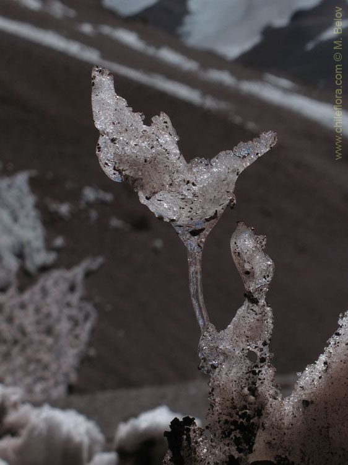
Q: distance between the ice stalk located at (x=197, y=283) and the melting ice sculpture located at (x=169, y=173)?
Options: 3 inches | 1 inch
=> 3 inches
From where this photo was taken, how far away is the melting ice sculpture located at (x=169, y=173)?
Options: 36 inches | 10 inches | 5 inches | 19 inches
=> 19 inches
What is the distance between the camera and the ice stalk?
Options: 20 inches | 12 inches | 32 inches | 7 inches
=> 20 inches
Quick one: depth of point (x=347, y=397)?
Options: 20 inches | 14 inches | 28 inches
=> 20 inches
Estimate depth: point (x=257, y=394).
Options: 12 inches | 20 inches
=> 20 inches
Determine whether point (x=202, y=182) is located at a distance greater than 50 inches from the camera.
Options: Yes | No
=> No
